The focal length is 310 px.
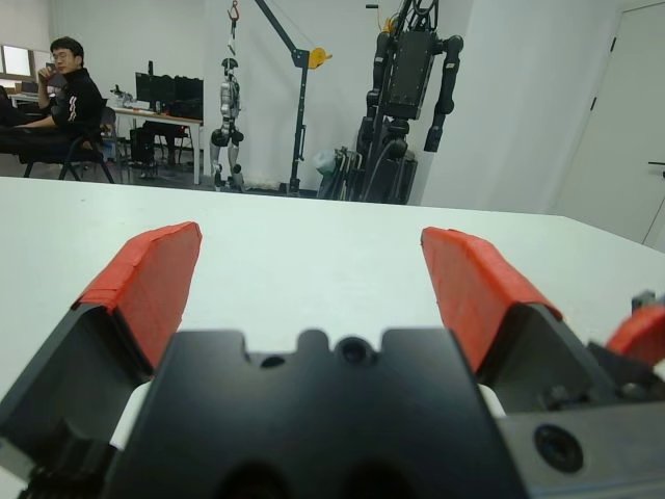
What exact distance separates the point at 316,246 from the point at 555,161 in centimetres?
327.4

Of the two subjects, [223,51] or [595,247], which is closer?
[595,247]

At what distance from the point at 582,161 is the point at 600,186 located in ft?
0.988

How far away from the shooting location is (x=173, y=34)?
3535mm

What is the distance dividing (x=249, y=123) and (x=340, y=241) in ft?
11.034

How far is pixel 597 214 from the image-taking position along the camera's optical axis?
243.7cm

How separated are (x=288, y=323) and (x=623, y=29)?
12.064 ft

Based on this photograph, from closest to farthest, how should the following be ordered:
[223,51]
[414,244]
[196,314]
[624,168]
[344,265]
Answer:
[196,314] < [344,265] < [414,244] < [624,168] < [223,51]

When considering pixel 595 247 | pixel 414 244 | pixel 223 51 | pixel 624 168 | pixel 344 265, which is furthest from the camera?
pixel 223 51

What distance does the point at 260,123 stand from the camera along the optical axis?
3.377 metres

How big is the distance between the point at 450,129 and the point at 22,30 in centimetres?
475.6

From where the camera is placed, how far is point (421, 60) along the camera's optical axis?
6.862ft

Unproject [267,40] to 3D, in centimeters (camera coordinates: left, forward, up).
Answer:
(45.1, 312.0, 221.8)

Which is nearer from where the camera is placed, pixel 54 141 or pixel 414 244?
pixel 414 244

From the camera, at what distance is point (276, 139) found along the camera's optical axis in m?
3.439

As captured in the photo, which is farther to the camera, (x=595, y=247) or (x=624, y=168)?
(x=624, y=168)

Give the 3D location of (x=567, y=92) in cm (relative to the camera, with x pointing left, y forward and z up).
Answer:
(-210.7, 252.8, 140.0)

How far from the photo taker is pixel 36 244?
0.991ft

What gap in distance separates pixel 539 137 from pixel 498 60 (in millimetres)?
740

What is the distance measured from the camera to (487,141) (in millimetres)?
2674

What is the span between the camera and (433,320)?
0.901ft

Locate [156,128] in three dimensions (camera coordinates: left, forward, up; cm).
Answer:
(183.4, 366.2, 156.3)

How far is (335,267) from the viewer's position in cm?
35.0
